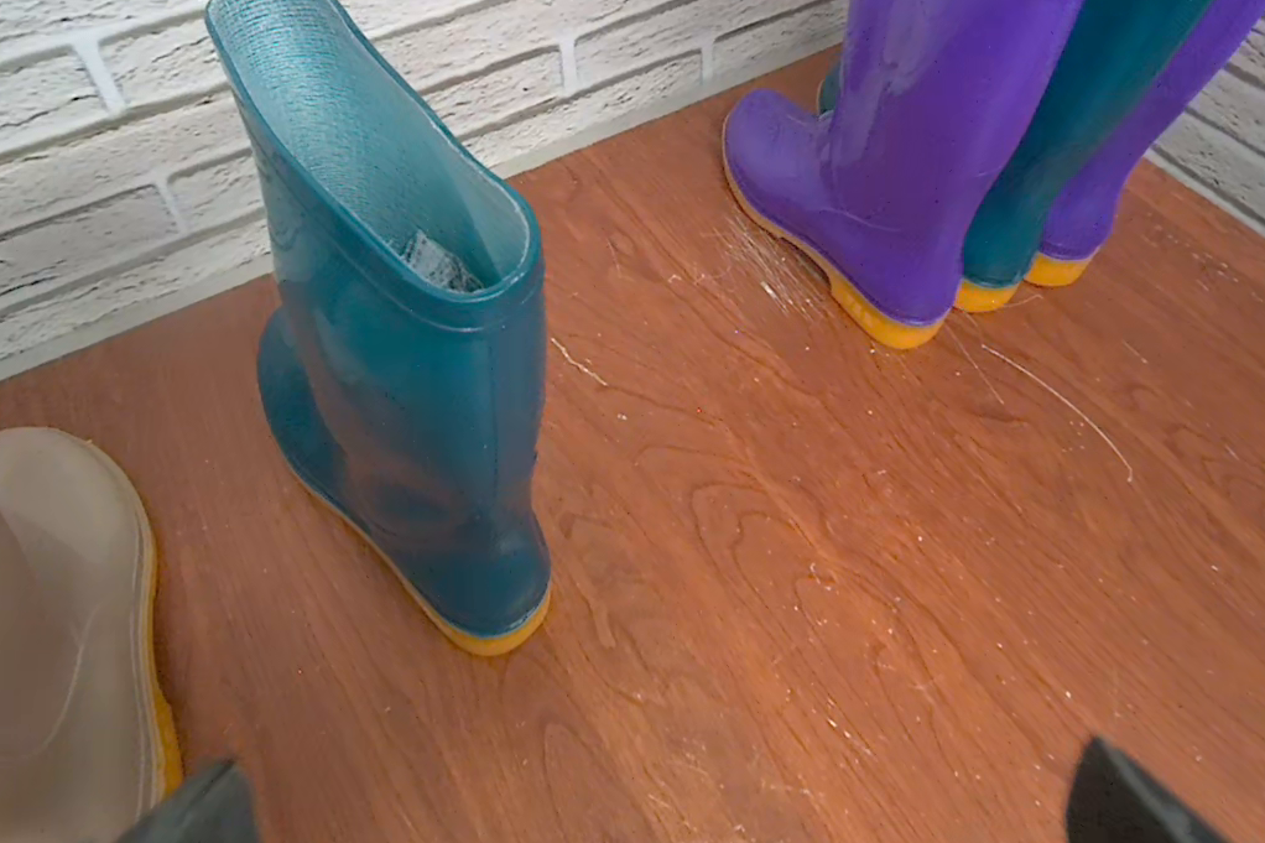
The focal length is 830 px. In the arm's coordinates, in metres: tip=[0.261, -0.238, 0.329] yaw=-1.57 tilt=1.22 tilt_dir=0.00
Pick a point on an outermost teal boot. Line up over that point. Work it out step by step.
Outermost teal boot: at (402, 348)
Where the gripper would land: below the picture
Error right in the picture ~ -0.078 m
Error up in the picture ~ 0.132 m
Picture right, in the arm's axes = (cos(yaw), sin(yaw)) = (cos(-1.57), sin(-1.57)) = (0.001, -1.000)
Picture up, in the arm's axes = (-sin(yaw), cos(yaw)) = (1.000, 0.001)
Move = error right * picture right + error up * picture up = -0.078 * (0.001, -1.000) + 0.132 * (1.000, 0.001) = (0.132, 0.078) m
New position = tip + move = (0.261, -0.238) + (0.132, 0.078) = (0.393, -0.160) m
Length of the move = sqrt(0.132**2 + 0.078**2) = 0.153 m
Lined up before moving (within 0.02 m)? 0.153 >= 0.02, so no
